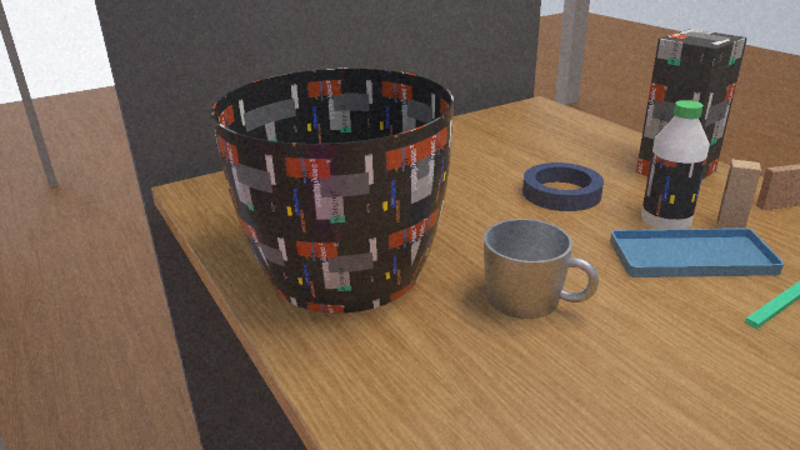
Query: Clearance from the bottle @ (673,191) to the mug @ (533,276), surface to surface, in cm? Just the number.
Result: 19.7
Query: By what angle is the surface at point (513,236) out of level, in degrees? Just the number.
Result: 86
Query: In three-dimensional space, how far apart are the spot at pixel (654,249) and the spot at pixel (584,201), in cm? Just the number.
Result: 12.2
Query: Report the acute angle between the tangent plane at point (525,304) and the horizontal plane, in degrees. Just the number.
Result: 83
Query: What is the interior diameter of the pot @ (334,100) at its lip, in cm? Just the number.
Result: 23.5
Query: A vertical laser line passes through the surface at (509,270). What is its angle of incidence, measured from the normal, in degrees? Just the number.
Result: 87
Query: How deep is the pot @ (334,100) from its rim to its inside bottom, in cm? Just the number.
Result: 19.3
